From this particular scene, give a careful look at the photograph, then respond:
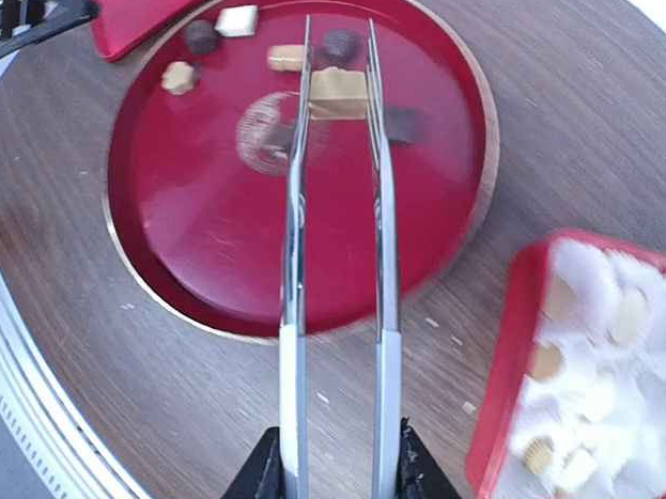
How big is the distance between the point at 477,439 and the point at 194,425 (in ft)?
0.681

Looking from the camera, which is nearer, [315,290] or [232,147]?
[315,290]

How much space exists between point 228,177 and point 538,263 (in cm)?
22.0

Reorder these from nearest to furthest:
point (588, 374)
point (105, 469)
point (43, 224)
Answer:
point (588, 374) → point (105, 469) → point (43, 224)

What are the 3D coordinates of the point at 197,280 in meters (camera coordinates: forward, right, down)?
(0.254, -0.100, 0.023)

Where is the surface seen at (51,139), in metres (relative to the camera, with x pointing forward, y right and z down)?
(0.300, -0.306, -0.119)

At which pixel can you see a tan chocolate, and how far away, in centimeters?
[338, 93], 13.5 centimeters

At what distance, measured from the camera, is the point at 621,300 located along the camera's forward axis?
0.201m

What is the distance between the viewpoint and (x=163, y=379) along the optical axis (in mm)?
251

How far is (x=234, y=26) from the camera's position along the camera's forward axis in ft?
0.859

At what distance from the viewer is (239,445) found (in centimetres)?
23.8

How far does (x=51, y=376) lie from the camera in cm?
26.4

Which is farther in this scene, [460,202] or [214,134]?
[214,134]

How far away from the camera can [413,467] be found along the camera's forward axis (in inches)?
2.74

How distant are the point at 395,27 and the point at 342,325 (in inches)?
9.49

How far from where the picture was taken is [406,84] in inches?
10.06

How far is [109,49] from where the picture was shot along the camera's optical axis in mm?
305

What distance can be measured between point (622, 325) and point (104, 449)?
43.7cm
